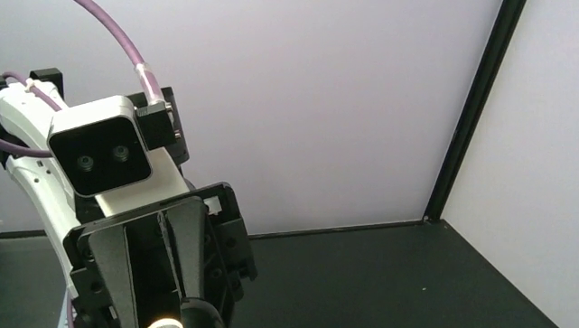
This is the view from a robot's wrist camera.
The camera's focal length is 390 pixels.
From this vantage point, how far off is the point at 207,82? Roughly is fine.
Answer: Roughly 70 cm.
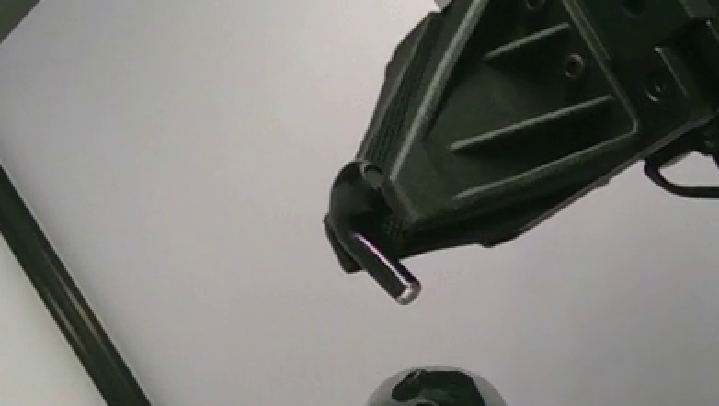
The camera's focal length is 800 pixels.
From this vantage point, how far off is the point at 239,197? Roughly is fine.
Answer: Roughly 85 cm.
